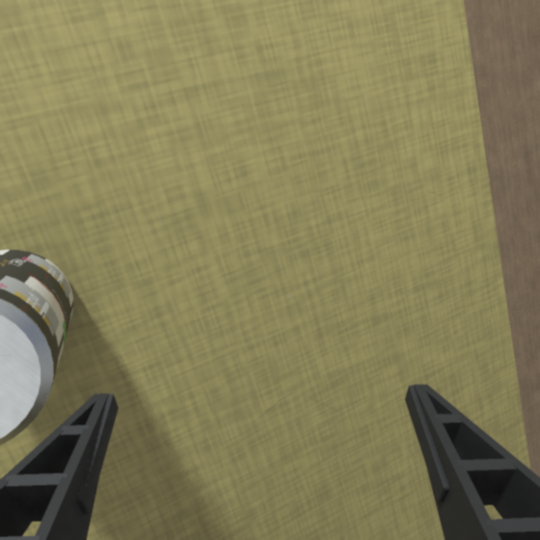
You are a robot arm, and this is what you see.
Input: left or right of the jaws: point (357, 391)
Output: Right
Input: how far forward along the approach axis is point (357, 391) relative to the finger tips
Output: 17 centimeters
Input: Do you know how far the fingertips are from point (290, 15)?
Output: 29 centimeters
Input: Along the approach direction, how far is point (145, 510) past the fingertips?
Output: 9 centimeters
Input: How much left-right adjustment before the fingers are lined up with point (145, 510)?
Output: 9 centimeters to the left
